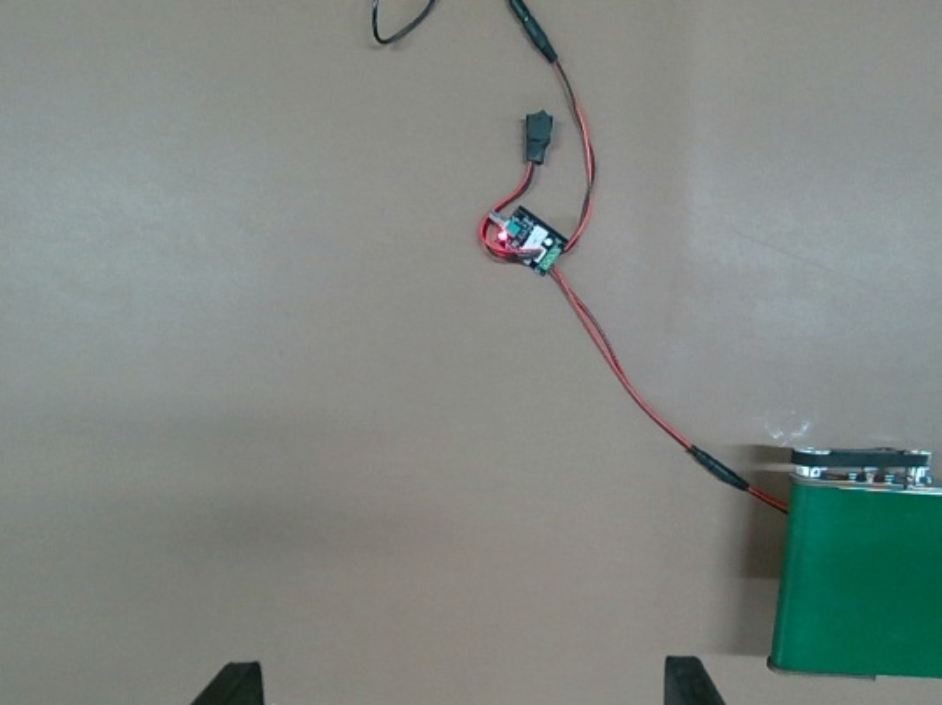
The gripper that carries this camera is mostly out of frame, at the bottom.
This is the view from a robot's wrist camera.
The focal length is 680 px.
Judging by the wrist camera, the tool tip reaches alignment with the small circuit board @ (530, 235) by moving up.
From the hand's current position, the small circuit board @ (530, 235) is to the right.
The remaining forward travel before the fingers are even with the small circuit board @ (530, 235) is 40 cm.
